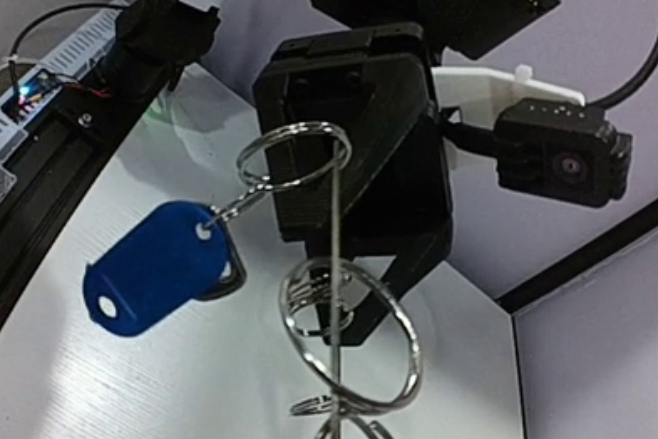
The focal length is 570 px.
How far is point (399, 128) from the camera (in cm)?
19.3
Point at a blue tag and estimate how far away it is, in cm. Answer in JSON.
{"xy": [168, 263], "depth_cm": 12.6}
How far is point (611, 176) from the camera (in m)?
0.201
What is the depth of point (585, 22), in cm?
70.7
